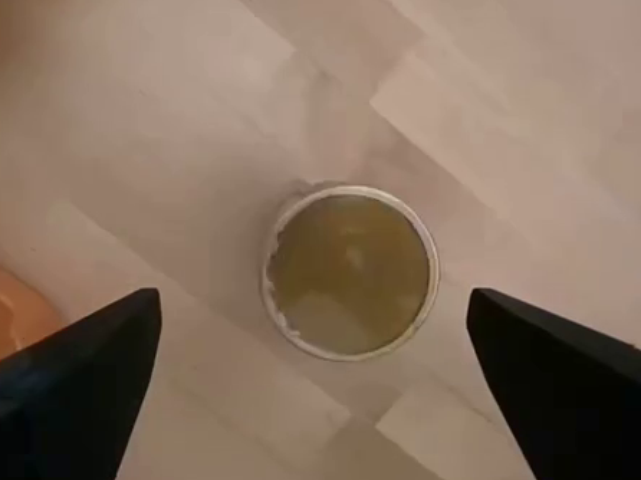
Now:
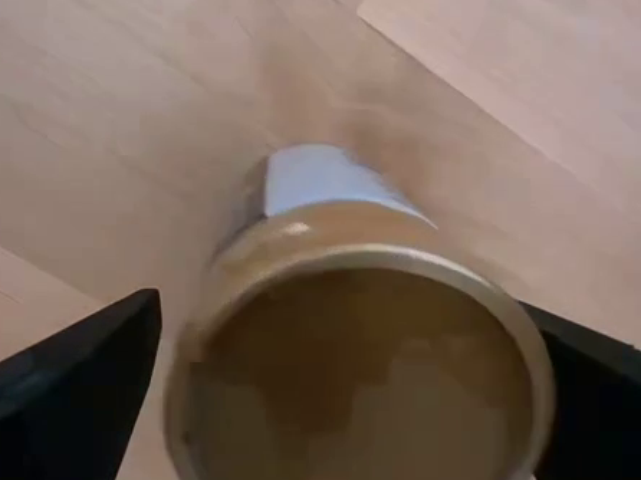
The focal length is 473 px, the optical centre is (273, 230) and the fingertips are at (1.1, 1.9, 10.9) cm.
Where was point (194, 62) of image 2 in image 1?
[264, 126]
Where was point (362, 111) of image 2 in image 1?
[368, 162]
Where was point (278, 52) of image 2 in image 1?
[319, 125]
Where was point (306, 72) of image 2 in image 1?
[335, 137]
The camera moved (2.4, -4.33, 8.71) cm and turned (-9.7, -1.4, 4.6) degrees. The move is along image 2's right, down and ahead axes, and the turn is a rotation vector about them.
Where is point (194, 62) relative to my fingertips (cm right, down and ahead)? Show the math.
Same point in image 1: (264, 126)
Lens distortion: small
Without the rotation = (264, 126) rotated by (9.7, 1.4, -4.6) degrees = (263, 39)
Parallax in x = 263 − 194 = 69 px
Pixels from centre = 263 − 273 = -10 px
Depth = (focal length × move right − pixels from centre × move ahead) ÷ parallax = (473 × 2.4 − (-10) × 8.71) ÷ 69 = (1135.2 − (-87.1)) ÷ 69 = 1222.3 ÷ 69 = 17.7 cm
Right of the camera = (x − centre x) × depth ÷ focal length = (194 − 273) × 17.7 ÷ 473 = -3.0 cm
Down from the camera = (y − centre y) × depth ÷ focal length = (62 − 230) × 17.7 ÷ 473 = -6.3 cm
From the fingertips = (right, down, depth) − fingertips = (-3.0, -6.3, 17.7) − (1.1, 1.9, 10.9) = (-4.1, -8.2, 6.8) cm
Between the fingers? no
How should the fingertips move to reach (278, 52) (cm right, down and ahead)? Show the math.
Same point in image 1: (319, 125)
Lens distortion: small
Without the rotation = (319, 125) rotated by (9.7, 1.4, -4.6) degrees = (321, 32)
Parallax in x = 321 − 278 = 43 px
Pixels from centre = 321 − 273 = 48 px
Depth = (focal length × move right − pixels from centre × move ahead) ÷ parallax = (473 × 2.4 − 48 × 8.71) ÷ 43 = (1135.2 − 418.08) ÷ 43 = 717.12 ÷ 43 = 16.7 cm
Right of the camera = (x − centre x) × depth ÷ focal length = (278 − 273) × 16.7 ÷ 473 = 0.2 cm
Down from the camera = (y − centre y) × depth ÷ focal length = (52 − 230) × 16.7 ÷ 473 = -6.3 cm
From the fingertips = (right, down, depth) − fingertips = (0.2, -6.3, 16.7) − (1.1, 1.9, 10.9) = (-0.9, -8.2, 5.8) cm
Between the fingers? no
